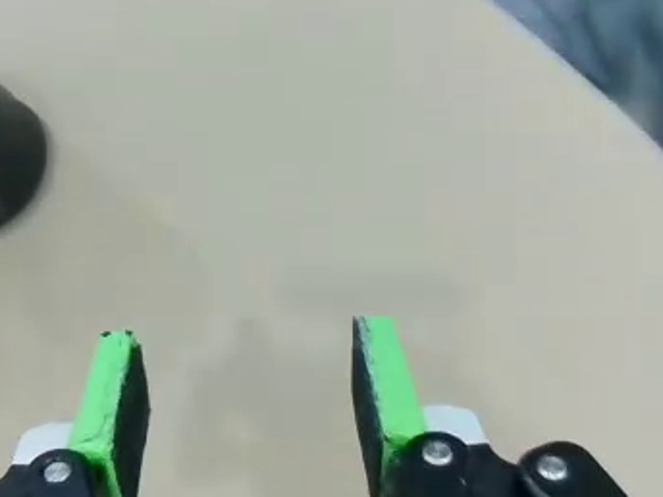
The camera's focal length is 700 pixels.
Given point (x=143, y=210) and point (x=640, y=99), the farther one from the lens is point (x=640, y=99).
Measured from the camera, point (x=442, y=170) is 0.344 m away.
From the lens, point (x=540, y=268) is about 0.338 m away.
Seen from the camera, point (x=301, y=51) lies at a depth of 0.353 m.
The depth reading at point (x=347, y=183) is 0.342 m.
